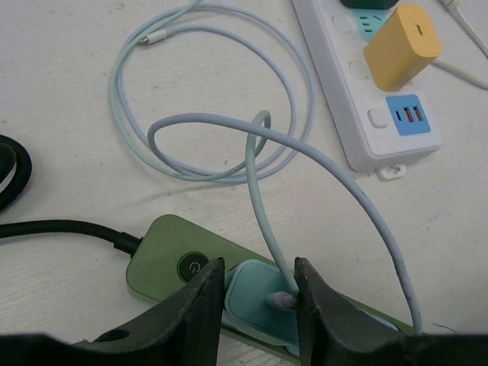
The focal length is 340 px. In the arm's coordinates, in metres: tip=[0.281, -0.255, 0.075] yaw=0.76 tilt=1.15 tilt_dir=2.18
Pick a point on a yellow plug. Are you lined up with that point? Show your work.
Yellow plug: pixel (406, 45)
Going straight down, the gripper lands at: (261, 265)
Error right in the image ≈ 0.099 m
Error up in the image ≈ 0.150 m
Image right, in the arm's axes = (cos(yaw), sin(yaw)) = (cos(0.76), sin(0.76)) = (0.725, 0.689)
Image up, in the arm's axes = (-sin(yaw), cos(yaw)) = (-0.689, 0.725)
Move = error right · image right + error up · image up = 0.099 · (0.725, 0.689) + 0.150 · (-0.689, 0.725) = (-0.032, 0.177) m
Target = tip + move = (0.281, -0.255) + (-0.032, 0.177) = (0.249, -0.078) m
Length of the move = √((-0.032)² + 0.177²) = 0.180 m
Lined up (within 0.02 m)? 0.180 ≥ 0.02, so no
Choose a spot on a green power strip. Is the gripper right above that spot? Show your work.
Green power strip: pixel (175, 248)
Going straight down, the gripper lands at: (261, 265)
Error right in the image ≈ -0.036 m
Error up in the image ≈ 0.012 m
Image right, in the arm's axes = (cos(yaw), sin(yaw)) = (cos(0.76), sin(0.76)) = (0.725, 0.689)
Image up, in the arm's axes = (-sin(yaw), cos(yaw)) = (-0.689, 0.725)
Move = error right · image right + error up · image up = -0.036 · (0.725, 0.689) + 0.012 · (-0.689, 0.725) = (-0.034, -0.016) m
Target = tip + move = (0.281, -0.255) + (-0.034, -0.016) = (0.247, -0.271) m
Length of the move = √((-0.034)² + (-0.016)²) = 0.038 m
Lined up (within 0.02 m)? 0.038 ≥ 0.02, so no
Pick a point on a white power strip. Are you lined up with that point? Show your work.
White power strip: pixel (389, 129)
Going straight down, the gripper lands at: (261, 265)
Error right in the image ≈ 0.108 m
Error up in the image ≈ 0.108 m
Image right, in the arm's axes = (cos(yaw), sin(yaw)) = (cos(0.76), sin(0.76)) = (0.725, 0.689)
Image up, in the arm's axes = (-sin(yaw), cos(yaw)) = (-0.689, 0.725)
Move = error right · image right + error up · image up = 0.108 · (0.725, 0.689) + 0.108 · (-0.689, 0.725) = (0.004, 0.153) m
Target = tip + move = (0.281, -0.255) + (0.004, 0.153) = (0.285, -0.102) m
Length of the move = √(0.004² + 0.153²) = 0.153 m
Lined up (within 0.02 m)? 0.153 ≥ 0.02, so no
